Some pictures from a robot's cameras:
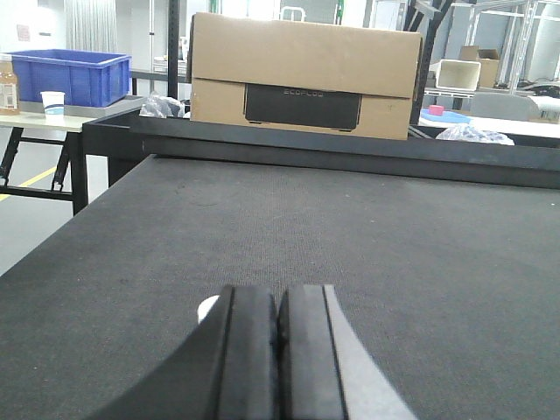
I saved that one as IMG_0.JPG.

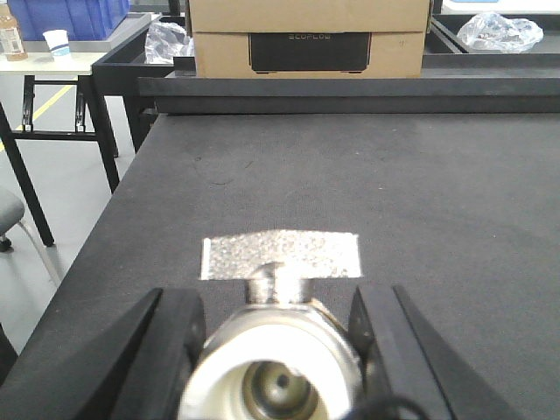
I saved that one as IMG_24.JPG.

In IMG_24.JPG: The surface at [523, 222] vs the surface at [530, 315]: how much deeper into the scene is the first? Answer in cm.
Close to 13.7 centimetres.
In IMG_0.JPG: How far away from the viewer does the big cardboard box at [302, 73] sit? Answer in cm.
88.4 centimetres, roughly.
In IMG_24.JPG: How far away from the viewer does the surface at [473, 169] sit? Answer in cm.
About 73.1 centimetres.
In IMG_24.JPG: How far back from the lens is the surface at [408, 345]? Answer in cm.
About 8.5 centimetres from the camera.
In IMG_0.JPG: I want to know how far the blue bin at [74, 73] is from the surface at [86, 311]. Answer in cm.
127.3 centimetres or so.
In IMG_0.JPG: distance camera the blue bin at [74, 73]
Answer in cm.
Estimated at 144.0 centimetres.
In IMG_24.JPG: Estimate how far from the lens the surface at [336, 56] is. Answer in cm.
Somewhere near 87.8 centimetres.
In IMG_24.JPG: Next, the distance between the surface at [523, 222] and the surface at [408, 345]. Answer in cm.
Roughly 61.9 centimetres in a straight line.
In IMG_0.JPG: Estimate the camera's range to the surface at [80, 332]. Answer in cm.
It's 34.8 centimetres away.
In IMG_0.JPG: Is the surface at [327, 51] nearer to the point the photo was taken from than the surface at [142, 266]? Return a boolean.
false
